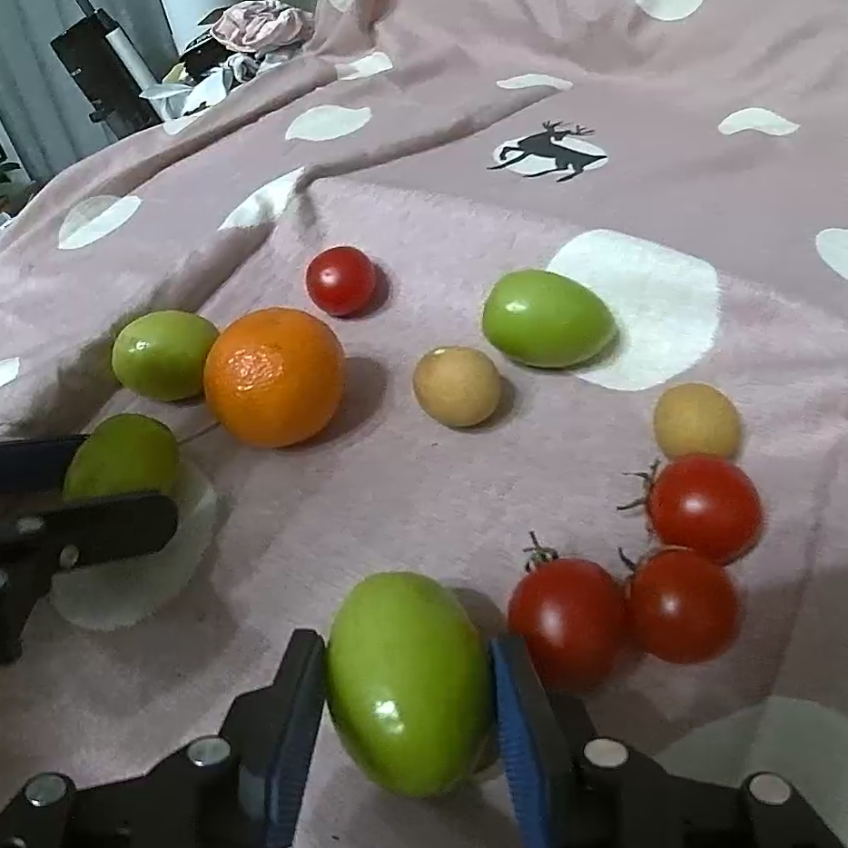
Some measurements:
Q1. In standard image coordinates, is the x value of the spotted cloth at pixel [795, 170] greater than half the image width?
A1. yes

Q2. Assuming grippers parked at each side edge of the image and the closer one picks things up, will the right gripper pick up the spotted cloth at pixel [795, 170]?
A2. yes

